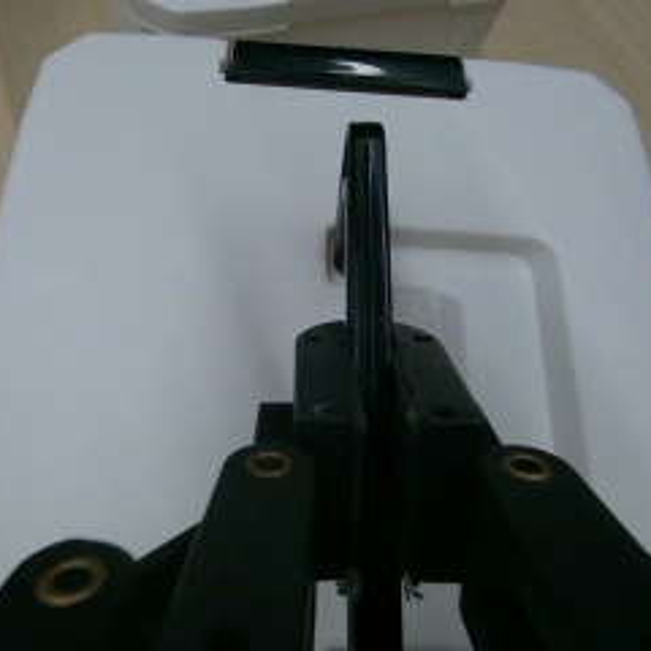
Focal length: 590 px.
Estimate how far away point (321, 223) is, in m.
0.133
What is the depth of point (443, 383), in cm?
8.0
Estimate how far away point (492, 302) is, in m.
0.138
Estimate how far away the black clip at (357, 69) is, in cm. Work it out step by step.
Physical size ~ 6.0 cm
Endpoints: (224, 60), (464, 78)
Apparent size = sqrt((464 - 224)**2 + (78 - 60)**2) = 241 px
Distance from the camera = focal length * physical size / apparent size = 590 * 6.0 / 241 = 14.7 cm
